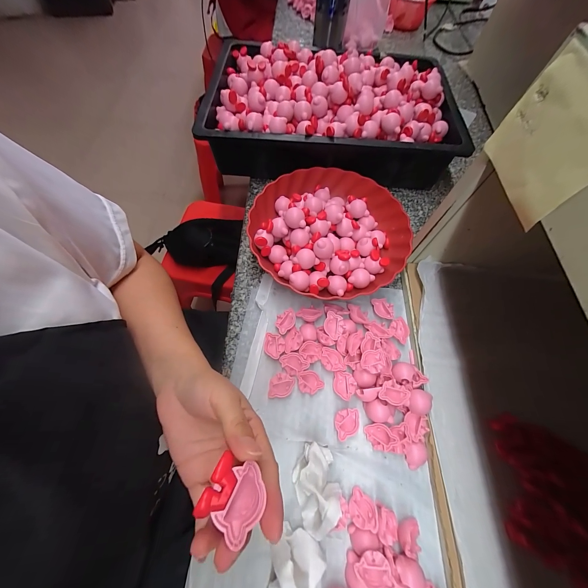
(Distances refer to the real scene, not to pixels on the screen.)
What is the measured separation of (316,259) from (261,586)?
1.170 ft

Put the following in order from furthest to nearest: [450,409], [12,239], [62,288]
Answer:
[450,409], [62,288], [12,239]

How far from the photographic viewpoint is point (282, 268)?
1.213ft

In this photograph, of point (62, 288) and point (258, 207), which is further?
point (258, 207)

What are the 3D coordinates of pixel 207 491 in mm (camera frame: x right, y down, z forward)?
(-46, 105, 133)

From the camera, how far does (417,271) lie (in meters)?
0.378

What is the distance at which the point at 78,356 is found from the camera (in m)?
0.172

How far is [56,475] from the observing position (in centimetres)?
15.2

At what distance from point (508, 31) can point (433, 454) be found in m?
0.988

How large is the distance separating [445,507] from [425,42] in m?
1.177

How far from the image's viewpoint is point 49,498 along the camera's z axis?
0.485ft

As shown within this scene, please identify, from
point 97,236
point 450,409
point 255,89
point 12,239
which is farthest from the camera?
point 255,89

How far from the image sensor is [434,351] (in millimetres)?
331

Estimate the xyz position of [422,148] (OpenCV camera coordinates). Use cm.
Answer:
(20.3, -22.9, 39.6)

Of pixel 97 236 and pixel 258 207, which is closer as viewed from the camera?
pixel 97 236

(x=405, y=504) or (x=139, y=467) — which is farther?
(x=405, y=504)

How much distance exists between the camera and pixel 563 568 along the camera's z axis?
0.243 m

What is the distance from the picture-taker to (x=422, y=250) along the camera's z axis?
356mm

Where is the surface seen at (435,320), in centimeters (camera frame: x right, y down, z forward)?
(19.9, 3.7, 35.1)

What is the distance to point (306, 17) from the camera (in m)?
0.825

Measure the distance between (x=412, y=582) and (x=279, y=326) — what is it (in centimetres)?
28.1

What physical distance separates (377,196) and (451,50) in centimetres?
81.3
